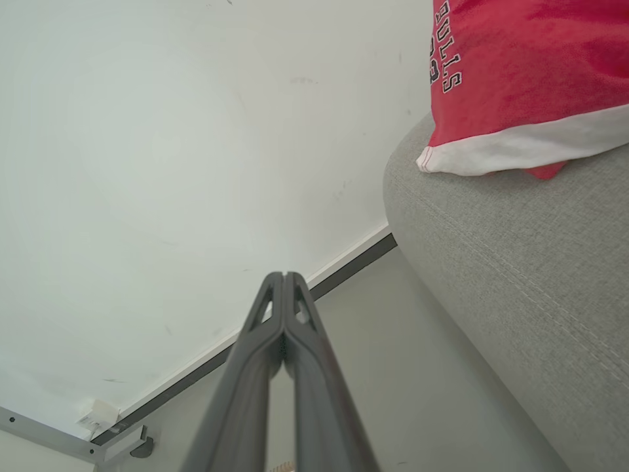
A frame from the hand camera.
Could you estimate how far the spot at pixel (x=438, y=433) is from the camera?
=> ~464 millimetres.
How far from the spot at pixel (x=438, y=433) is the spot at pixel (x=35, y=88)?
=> ~845 millimetres.
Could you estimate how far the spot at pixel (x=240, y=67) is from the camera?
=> ~551 millimetres.
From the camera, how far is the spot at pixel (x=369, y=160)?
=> ~675 millimetres.
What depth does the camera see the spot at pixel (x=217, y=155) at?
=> ~609 millimetres.
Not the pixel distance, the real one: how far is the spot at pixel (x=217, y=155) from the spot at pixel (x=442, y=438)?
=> ~604 millimetres.
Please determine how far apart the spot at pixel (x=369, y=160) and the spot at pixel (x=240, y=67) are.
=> ~297 millimetres.
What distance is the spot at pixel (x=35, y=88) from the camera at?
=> ~500 millimetres.
